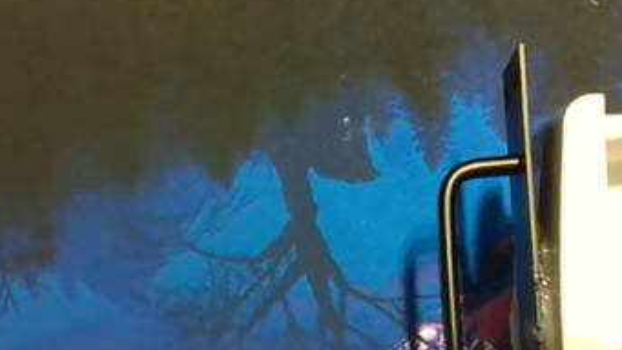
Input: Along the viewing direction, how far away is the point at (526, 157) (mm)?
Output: 252 millimeters
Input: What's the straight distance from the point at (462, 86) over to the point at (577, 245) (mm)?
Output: 199 millimeters
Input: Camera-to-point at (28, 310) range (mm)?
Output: 425 millimeters
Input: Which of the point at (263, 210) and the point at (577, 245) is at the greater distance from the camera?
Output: the point at (263, 210)
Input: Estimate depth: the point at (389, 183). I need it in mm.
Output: 420 millimeters
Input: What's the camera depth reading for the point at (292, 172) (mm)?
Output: 423 millimeters
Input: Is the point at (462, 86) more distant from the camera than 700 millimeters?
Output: no
